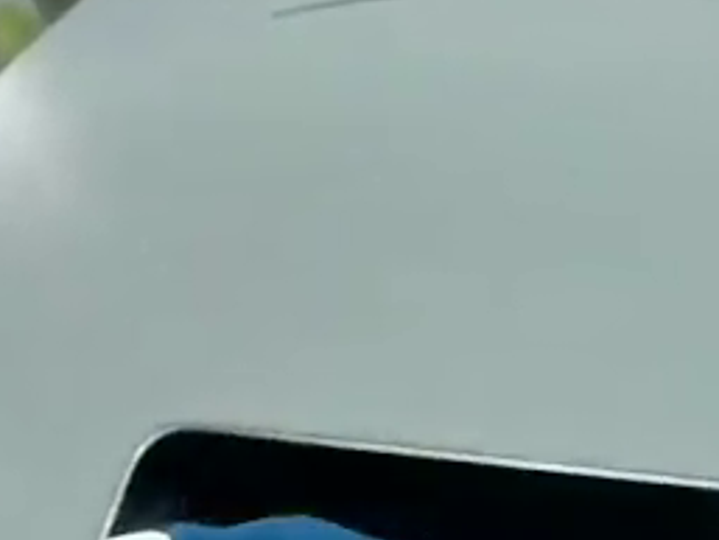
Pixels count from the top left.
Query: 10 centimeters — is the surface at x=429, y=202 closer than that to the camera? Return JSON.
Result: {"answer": false}
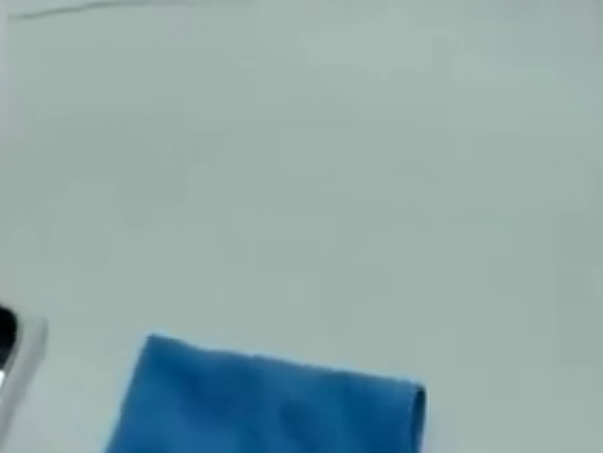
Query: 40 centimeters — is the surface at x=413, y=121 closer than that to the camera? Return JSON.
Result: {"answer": true}
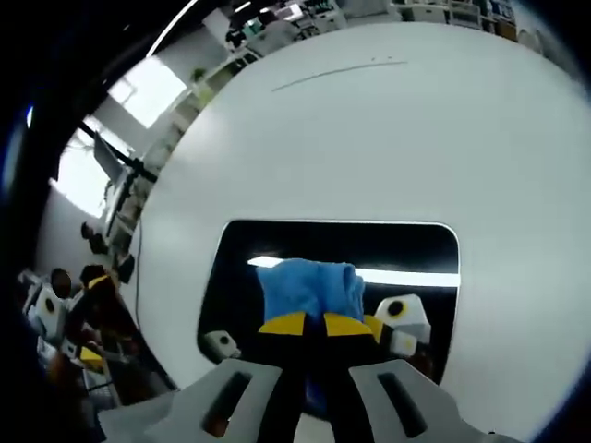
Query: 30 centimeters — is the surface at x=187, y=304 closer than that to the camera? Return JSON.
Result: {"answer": true}
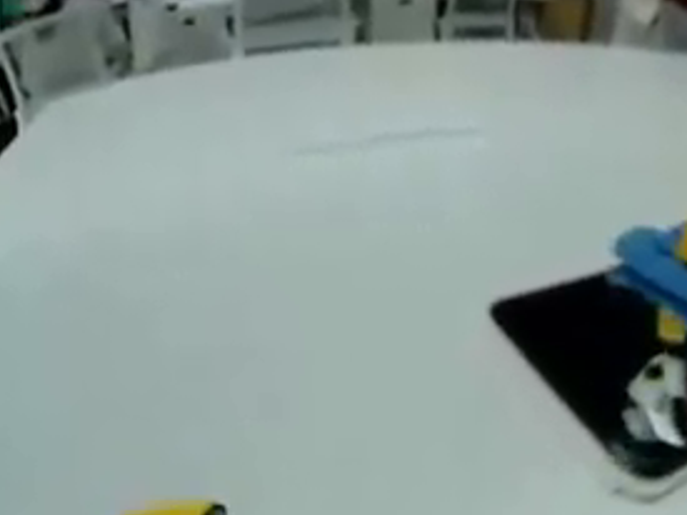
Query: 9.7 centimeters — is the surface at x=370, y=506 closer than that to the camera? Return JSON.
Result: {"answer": false}
